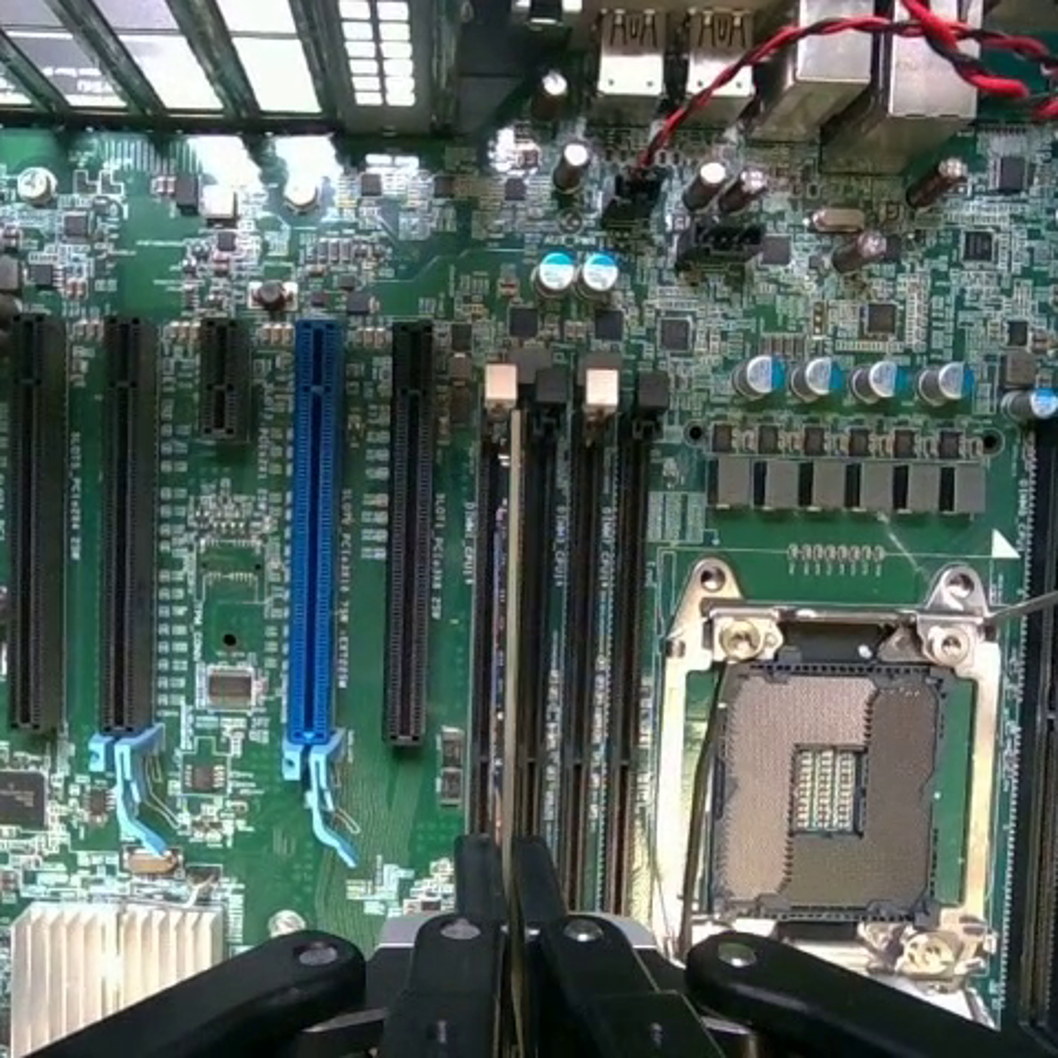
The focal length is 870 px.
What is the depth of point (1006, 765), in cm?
19.6
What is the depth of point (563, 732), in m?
0.193
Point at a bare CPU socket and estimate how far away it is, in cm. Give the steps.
Position in the image: (825, 796)
Edges: (819, 918), (831, 667)
Apparent size = √((831 - 819)² + (918 - 667)²) = 251 px
True size ≈ 5.7 cm
Distance from the camera = focal length × true size / apparent size = 870 × 5.7 / 251 = 19.8 cm
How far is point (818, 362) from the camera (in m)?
0.183
